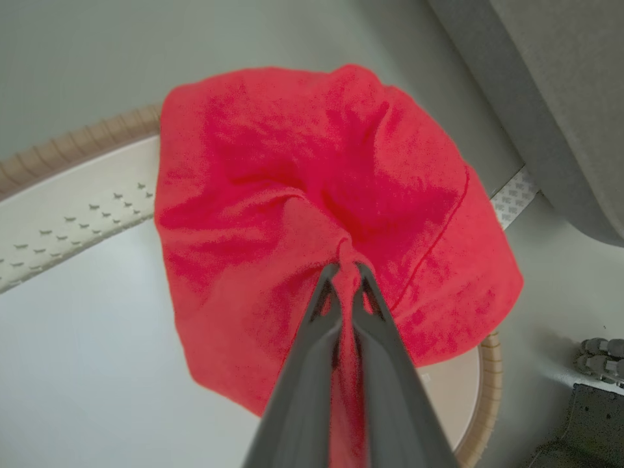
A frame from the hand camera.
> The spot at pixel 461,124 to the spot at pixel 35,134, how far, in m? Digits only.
0.396
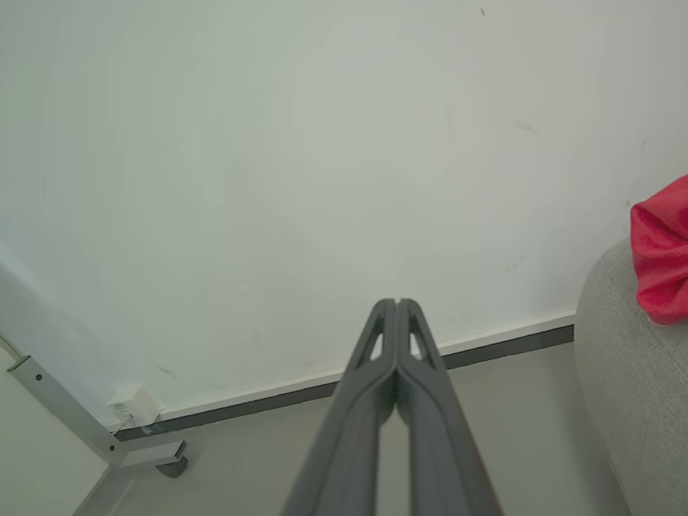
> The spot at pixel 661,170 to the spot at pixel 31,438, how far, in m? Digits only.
1.213
